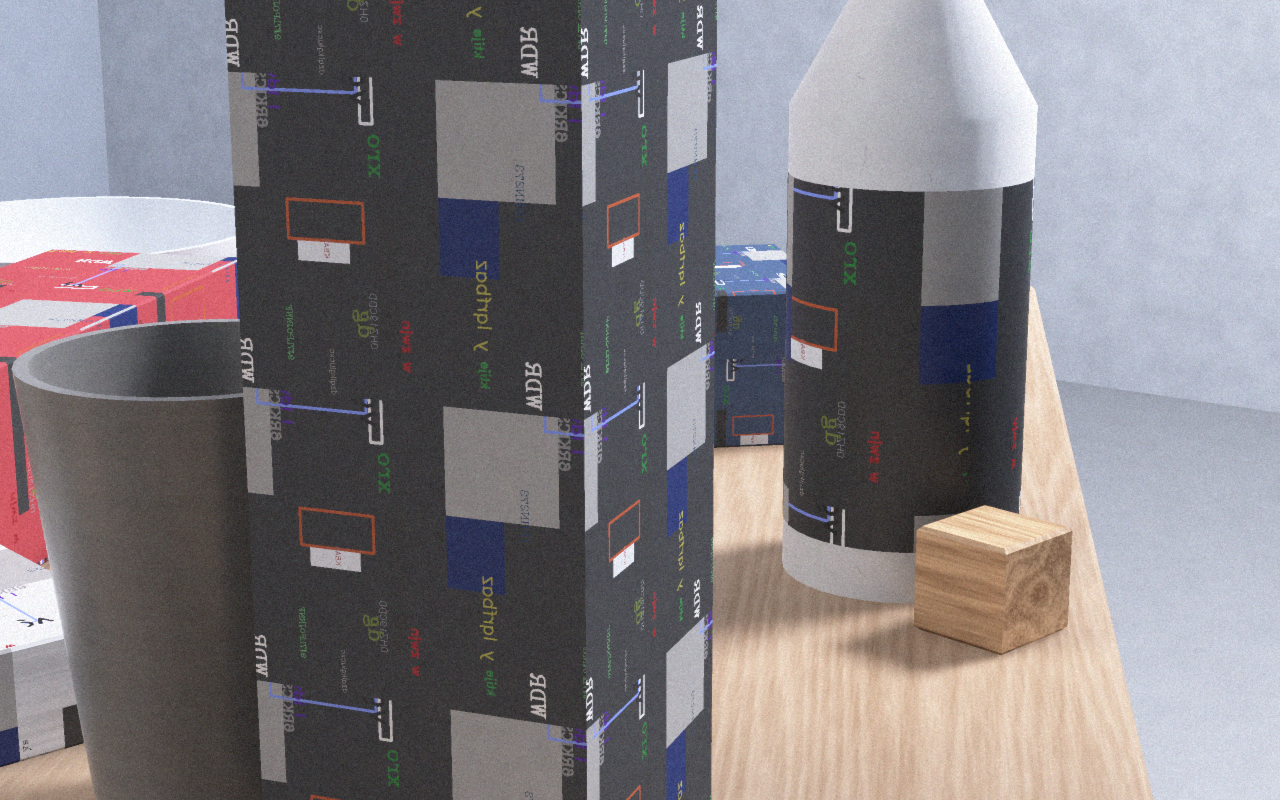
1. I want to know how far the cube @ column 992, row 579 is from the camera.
Estimated at 569 mm.
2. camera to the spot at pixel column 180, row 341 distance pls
Approximately 490 mm.
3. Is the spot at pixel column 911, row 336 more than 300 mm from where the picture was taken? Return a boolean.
true
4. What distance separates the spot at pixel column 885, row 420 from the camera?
About 601 mm.
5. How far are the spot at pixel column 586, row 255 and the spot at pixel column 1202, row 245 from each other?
Somewhere around 3306 mm.
